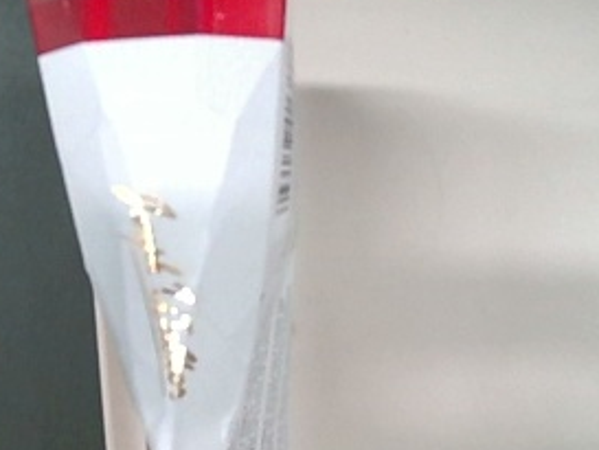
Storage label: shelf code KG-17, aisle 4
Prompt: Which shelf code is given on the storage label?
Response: KG-17

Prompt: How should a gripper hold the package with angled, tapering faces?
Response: Grip it gently across its opposite sides so that the faceted faces aren't crushed.

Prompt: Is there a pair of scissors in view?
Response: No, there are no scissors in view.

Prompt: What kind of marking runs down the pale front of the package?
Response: Shiny gold, metallic-looking marks or lettering run down it.

Prompt: With the spot near (181, 284) as zero, what's the depth of the spot at pixel (317, 400) in inches? No need to be exact. Tell me briefly.
Response: Something like 7 inches.

